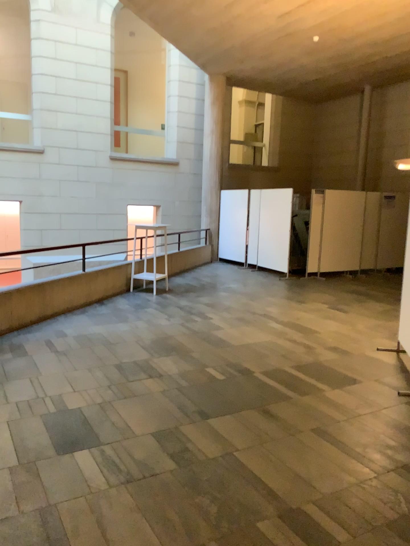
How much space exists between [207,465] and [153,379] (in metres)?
1.38

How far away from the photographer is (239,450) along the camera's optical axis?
2.90m

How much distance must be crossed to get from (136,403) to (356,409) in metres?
1.71

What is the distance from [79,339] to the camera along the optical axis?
4973 millimetres

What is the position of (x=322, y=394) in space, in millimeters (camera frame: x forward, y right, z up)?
(3793, 987, -1066)

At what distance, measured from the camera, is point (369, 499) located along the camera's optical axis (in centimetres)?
247

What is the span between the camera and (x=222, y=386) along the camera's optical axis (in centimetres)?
392

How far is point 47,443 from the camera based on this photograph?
290cm

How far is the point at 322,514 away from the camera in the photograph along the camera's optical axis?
234 centimetres

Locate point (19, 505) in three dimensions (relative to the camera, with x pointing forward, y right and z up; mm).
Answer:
(2314, -942, -1216)

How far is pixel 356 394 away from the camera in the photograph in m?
3.81

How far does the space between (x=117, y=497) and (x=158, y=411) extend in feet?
3.29

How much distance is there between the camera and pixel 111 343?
4.90 metres

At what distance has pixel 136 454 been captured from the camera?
282 cm

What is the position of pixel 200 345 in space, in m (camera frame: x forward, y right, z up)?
(4.97, -0.04, -0.86)

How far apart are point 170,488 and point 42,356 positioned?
2.40 meters
